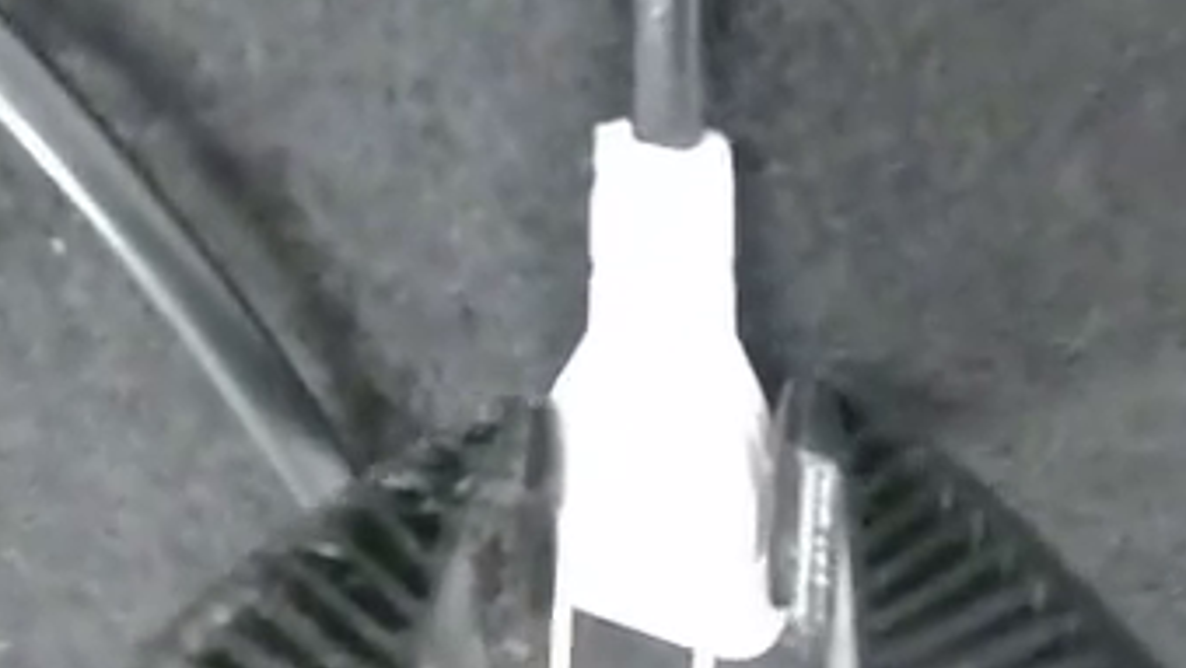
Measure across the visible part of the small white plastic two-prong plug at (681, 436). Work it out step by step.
Actual span ≈ 1.6 cm
Endpoints: (557, 435), (767, 438)
Span in pixels = √((767 - 557)² + (438 - 435)²) = 210 px
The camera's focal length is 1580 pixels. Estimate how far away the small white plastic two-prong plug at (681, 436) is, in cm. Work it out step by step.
Distance from the camera = focal length × actual span / span in pixels = 1580 × 1.6 / 210 = 12.0 cm
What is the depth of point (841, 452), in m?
0.115
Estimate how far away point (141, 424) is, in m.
0.128
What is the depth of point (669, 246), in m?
0.112
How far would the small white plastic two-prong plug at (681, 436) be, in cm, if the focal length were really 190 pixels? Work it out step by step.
Distance from the camera = focal length × actual span / span in pixels = 190 × 1.6 / 210 = 1.4 cm
